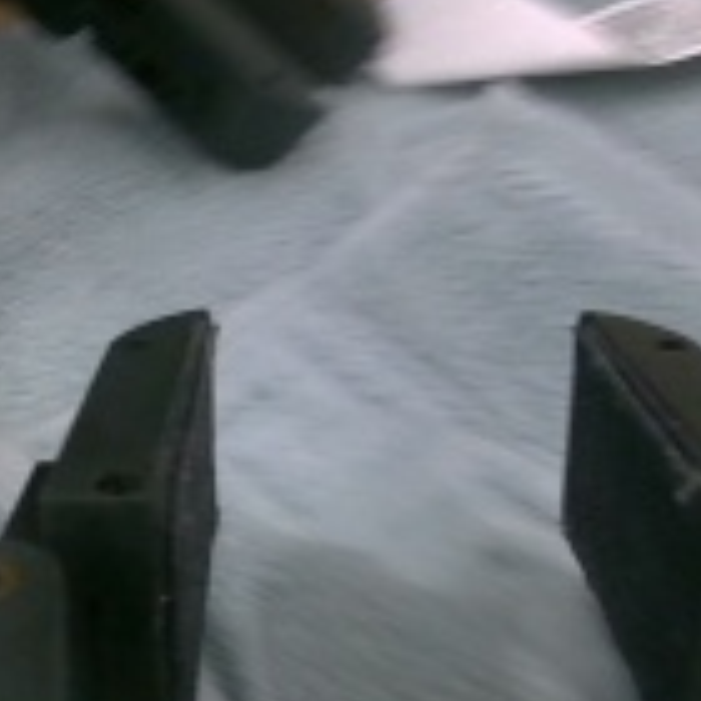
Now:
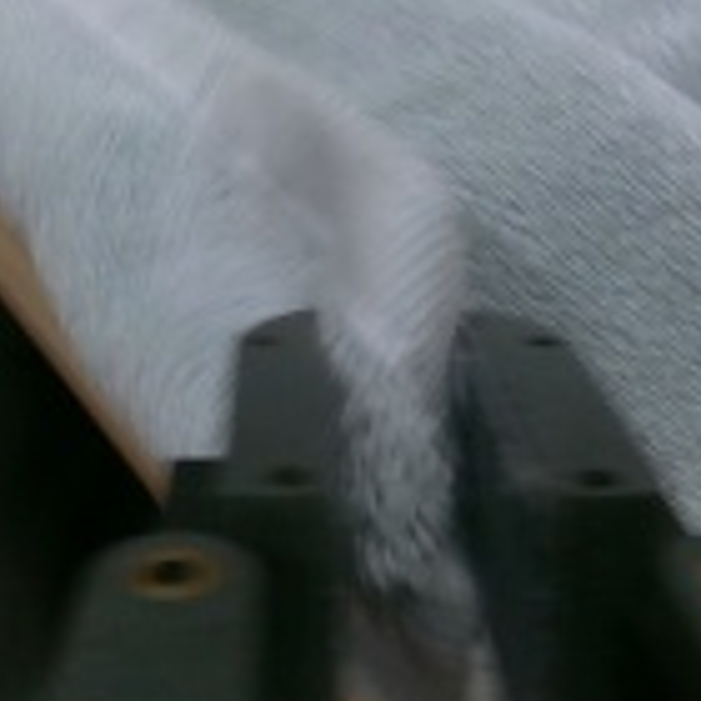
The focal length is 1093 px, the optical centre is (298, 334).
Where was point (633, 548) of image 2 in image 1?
on the gripper
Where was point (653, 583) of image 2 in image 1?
on the gripper
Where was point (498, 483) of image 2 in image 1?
on the gripper
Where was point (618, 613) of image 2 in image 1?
on the gripper
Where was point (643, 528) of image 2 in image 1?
on the gripper
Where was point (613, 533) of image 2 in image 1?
on the gripper
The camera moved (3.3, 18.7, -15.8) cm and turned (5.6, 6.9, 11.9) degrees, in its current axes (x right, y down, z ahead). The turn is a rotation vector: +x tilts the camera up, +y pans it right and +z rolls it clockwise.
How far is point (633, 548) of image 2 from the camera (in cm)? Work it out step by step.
Same point in image 1: it moves with the camera, so can't triangulate
Depth by eye ≈ 7.5 cm
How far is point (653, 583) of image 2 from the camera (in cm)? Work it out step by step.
Same point in image 1: it moves with the camera, so can't triangulate
Depth by eye ≈ 7.1 cm
